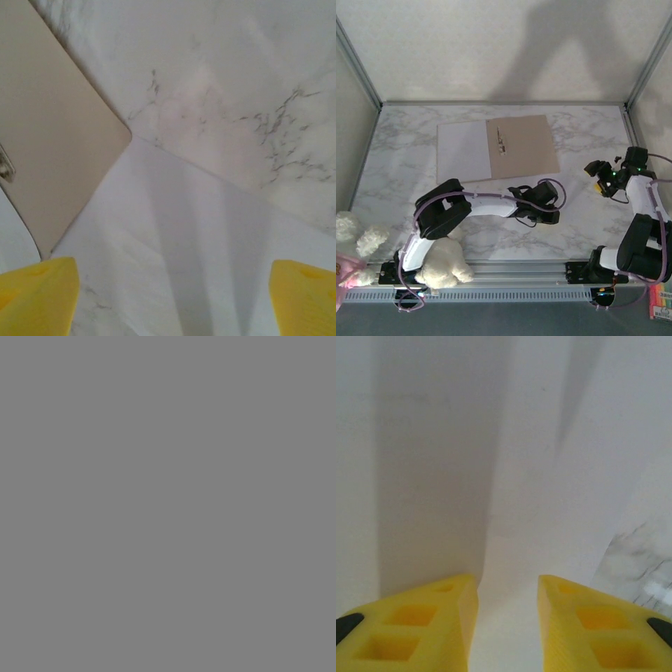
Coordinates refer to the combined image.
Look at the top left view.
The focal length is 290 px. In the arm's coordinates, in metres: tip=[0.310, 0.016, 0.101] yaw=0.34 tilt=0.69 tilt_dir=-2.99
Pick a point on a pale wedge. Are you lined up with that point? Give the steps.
Pale wedge: at (180, 224)
Where the gripper would land if it went straight down: (278, 186)
Error right in the image ~ -0.067 m
Error up in the image ~ -0.049 m
Image right, in the arm's axes = (cos(yaw), sin(yaw)) = (cos(0.34), sin(0.34)) = (0.943, 0.333)
Image up, in the arm's axes = (-sin(yaw), cos(yaw)) = (-0.333, 0.943)
Move = error right * image right + error up * image up = -0.067 * (0.943, 0.333) + (-0.049) * (-0.333, 0.943) = (-0.047, -0.069) m
New position = tip + move = (0.310, 0.016) + (-0.047, -0.069) = (0.263, -0.053) m
Distance to move = sqrt((-0.047)**2 + (-0.069)**2) = 0.083 m
Lined up (within 0.02 m)? 0.083 >= 0.02, so no
